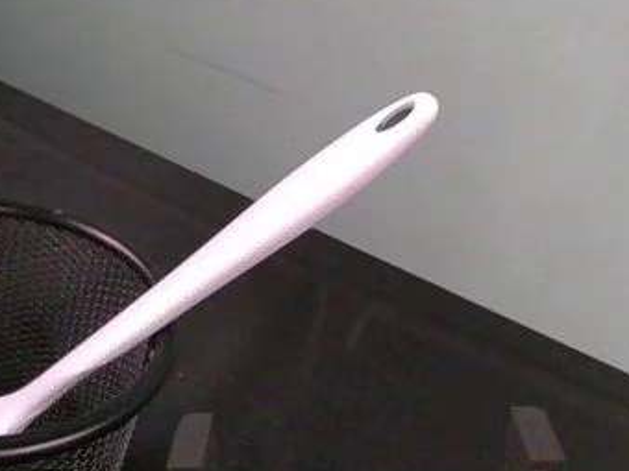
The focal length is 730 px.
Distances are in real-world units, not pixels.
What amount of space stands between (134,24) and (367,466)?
23.37 inches

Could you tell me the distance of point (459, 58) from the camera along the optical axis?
0.673 m

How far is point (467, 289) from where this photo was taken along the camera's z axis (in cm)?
78.4

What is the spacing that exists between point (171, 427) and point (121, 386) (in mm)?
106

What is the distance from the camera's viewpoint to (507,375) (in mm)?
379

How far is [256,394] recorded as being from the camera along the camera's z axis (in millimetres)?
324

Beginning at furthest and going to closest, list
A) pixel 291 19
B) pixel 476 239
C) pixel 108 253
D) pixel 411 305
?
1. pixel 476 239
2. pixel 291 19
3. pixel 411 305
4. pixel 108 253

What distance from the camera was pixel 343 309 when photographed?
15.13 inches

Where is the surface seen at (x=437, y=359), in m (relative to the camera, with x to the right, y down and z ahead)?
(0.062, 0.062, 0.375)

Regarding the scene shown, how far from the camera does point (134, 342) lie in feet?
0.587

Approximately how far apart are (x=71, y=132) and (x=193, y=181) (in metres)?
0.081

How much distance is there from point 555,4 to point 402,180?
0.743 ft

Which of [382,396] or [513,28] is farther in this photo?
[513,28]

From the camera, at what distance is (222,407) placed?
0.313 meters

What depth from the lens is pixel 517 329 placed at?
1.355 feet

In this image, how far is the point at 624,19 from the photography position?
61.6 cm

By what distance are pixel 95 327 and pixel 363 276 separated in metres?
0.218

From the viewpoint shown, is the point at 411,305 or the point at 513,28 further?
the point at 513,28

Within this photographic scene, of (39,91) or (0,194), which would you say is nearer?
(0,194)

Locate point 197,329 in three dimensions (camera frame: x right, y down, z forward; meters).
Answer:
(-0.055, 0.043, 0.344)

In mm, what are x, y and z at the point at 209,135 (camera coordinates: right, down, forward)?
(-115, -110, 793)

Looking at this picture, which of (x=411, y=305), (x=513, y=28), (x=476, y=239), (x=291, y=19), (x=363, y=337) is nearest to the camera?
(x=363, y=337)

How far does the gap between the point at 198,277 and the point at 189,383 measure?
15.8 cm
